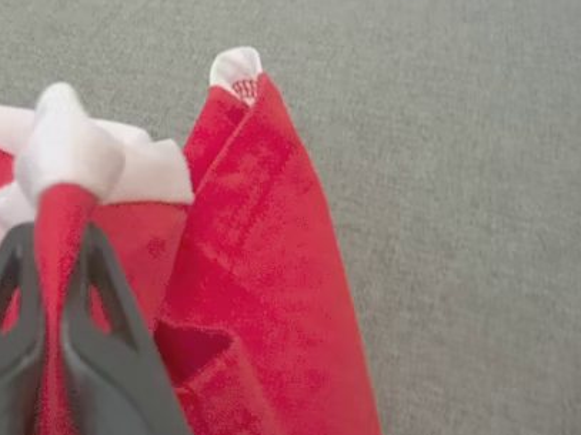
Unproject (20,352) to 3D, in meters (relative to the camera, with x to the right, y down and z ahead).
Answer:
(-0.028, 0.015, 0.071)

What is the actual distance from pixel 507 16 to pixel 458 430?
0.188 m

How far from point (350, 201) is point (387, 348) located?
0.050 meters

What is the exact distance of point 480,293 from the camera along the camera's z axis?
0.211 meters

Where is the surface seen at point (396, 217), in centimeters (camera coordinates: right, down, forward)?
(2.9, 0.0, 22.5)

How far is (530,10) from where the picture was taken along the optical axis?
317mm

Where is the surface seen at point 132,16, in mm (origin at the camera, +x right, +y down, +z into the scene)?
(-64, -84, 285)

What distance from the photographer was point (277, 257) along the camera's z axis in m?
0.178

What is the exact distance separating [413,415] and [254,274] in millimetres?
50

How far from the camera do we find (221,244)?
0.587 feet

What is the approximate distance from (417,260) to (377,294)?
0.017 meters

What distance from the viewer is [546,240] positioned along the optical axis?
22.6 cm

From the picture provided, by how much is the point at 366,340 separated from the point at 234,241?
0.044 meters

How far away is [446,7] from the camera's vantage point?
0.314 meters

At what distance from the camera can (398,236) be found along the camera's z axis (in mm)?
221

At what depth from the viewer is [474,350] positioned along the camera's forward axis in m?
0.200

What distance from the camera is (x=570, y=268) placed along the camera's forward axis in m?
0.220

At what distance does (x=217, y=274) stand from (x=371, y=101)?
0.111 meters
